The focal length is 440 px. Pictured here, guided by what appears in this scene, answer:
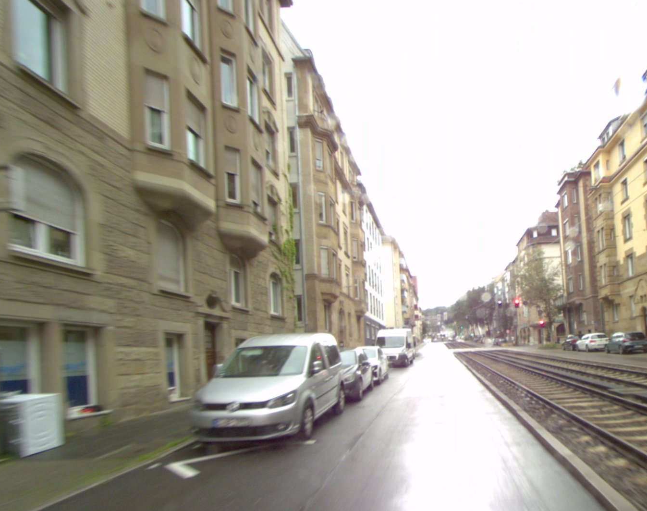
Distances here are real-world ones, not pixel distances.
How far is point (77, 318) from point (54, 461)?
3.01 m

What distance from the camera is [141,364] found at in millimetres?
11141

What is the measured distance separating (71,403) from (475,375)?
13.3 m

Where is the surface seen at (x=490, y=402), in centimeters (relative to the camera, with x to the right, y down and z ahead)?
(420, 365, 1010)

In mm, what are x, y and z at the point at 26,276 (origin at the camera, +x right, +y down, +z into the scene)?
(-4733, 493, 8973)

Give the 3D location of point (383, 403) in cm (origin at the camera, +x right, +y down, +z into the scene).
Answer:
(161, 398, 1150)

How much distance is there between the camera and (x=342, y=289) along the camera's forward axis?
32734mm

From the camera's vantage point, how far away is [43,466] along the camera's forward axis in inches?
290

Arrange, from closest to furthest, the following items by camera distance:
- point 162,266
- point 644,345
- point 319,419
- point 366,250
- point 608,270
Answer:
1. point 319,419
2. point 162,266
3. point 644,345
4. point 608,270
5. point 366,250

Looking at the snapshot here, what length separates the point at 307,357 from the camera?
8073 millimetres

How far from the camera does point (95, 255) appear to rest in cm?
1054

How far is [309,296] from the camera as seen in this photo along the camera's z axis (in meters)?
26.1

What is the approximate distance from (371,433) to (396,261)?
67871 millimetres

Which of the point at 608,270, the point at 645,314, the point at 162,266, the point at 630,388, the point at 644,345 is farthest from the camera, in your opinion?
the point at 608,270

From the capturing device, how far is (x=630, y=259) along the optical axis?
3199 cm

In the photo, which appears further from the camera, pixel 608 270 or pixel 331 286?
pixel 608 270

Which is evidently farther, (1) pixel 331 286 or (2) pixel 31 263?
(1) pixel 331 286

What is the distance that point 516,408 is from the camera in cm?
811

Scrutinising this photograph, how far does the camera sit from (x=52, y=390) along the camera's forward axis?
8.91 metres

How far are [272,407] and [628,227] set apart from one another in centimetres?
3712

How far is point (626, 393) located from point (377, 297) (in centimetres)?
4107

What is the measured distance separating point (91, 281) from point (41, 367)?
1954 mm

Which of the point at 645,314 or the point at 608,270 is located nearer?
the point at 645,314
